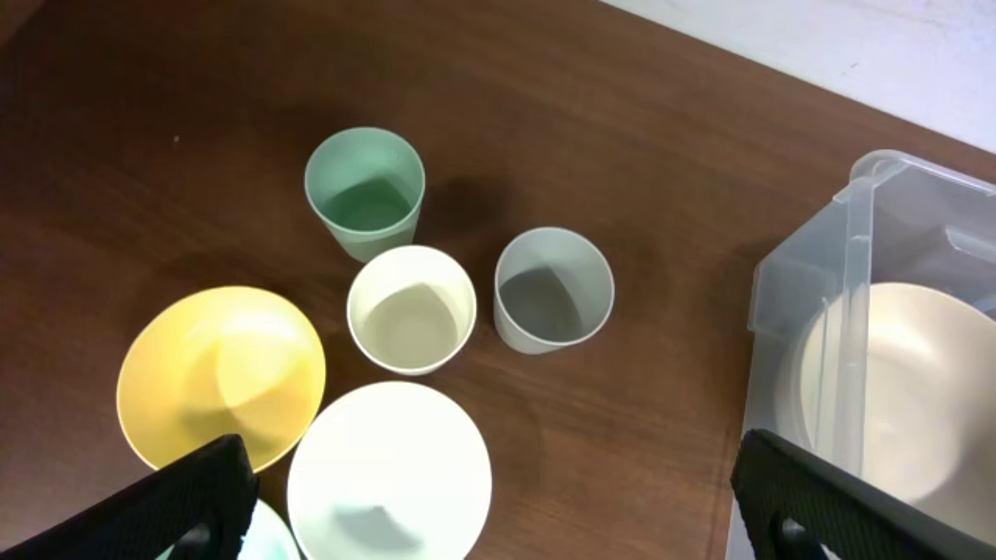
Left of the end effector or right of it, where's the cups @ (408,308)?

left

